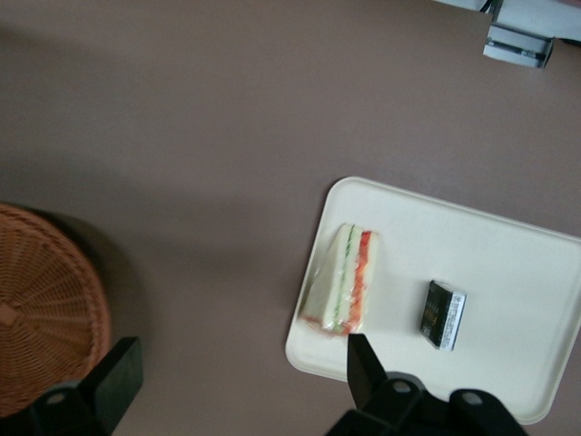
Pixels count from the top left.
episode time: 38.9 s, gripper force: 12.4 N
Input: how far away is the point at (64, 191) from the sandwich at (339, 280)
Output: 36.7 cm
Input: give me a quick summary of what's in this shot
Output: A top-down view of a grey-brown surface with a white tray holding a sandwich wedge and a small black and white box, a brown wicker basket at left, and black gripper parts along the bottom edge.
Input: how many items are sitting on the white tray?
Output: There are two items on the tray.
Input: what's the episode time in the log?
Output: The episode time is 38.9 s.
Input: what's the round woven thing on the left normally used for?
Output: It's normally used for holding or carrying things like bread or fruit.
